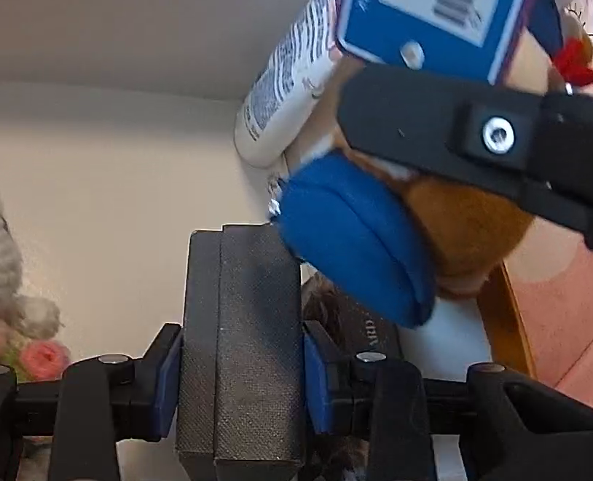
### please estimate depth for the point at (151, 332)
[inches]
~8.7 inches.

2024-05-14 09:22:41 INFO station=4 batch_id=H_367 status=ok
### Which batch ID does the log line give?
H_367

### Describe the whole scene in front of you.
A dark, textured box is between two blue-padded gripper jaws, above a pale surface. Nearby are a brown and blue plush item with a tag, a white bottle with printed text, and part of a knitted-looking item with a pink flower shape at the left. A pink patterned surface shows at the right edge.

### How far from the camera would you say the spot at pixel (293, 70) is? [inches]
~9.2 inches.

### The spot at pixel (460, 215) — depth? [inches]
~4.3 inches.

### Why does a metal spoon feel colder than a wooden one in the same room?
Metal conducts heat away from your hand faster than wood does.

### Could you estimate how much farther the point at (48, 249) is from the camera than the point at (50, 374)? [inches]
~3.0 inches.

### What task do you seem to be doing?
I seem to be picking up or putting down a dark box among other items.

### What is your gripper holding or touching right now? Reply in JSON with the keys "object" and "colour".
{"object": "box", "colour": "dark grey"}

